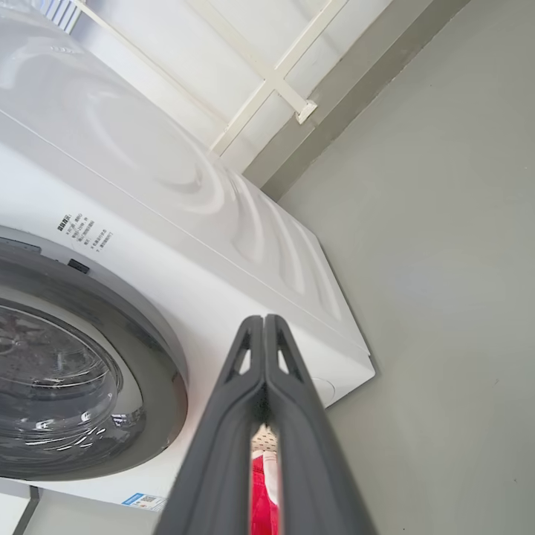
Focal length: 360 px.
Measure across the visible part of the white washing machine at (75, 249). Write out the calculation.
Physical span ~ 81.2 cm
Edge pixels: (75, 43), (75, 493)
Apparent span = 493 - 43 = 450 px
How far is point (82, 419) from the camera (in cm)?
57.0
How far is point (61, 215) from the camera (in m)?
0.371
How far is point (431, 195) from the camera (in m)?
0.702
